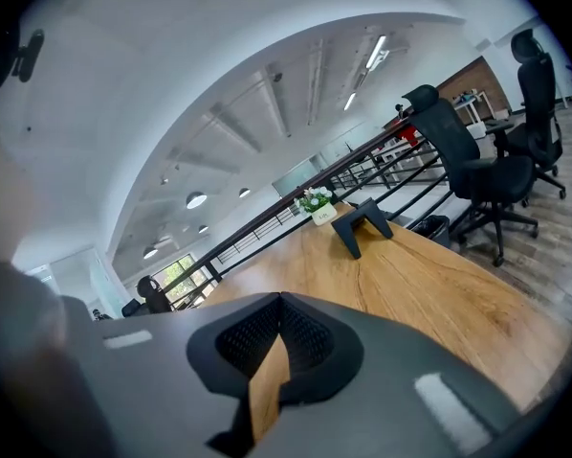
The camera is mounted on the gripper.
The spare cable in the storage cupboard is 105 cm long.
Q1. The point seen at (348, 230) is how far from the camera in centimetres? Format: JSON
A1. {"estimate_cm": 34.2}

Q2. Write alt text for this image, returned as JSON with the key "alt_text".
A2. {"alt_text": "Wide-angle gripper view of a wooden desk with a flowering plant and a black stand in a bright white office"}

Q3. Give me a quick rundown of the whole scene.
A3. It's a tilted, wide-angle view of a bright office with a wooden desk beside a dark metal railing. A potted plant with white flowers and a black angled stand sit on the desk, and black office chairs are off to the right. The gripper's grey body and dark textured jaws fill the bottom of the frame.

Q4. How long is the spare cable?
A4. 105 cm

Q5. Distance from pixel (320, 236) to the point seen at (348, 230) in centimetres? Format: JSON
A5. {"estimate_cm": 27.4}

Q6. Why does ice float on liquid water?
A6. Ice is less dense than liquid water because its molecules spread out as it freezes.

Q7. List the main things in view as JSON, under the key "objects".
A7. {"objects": ["gripper", "wooden desk", "black angled stand", "potted plant", "office chairs", "railing", "ceiling lights", "window"]}

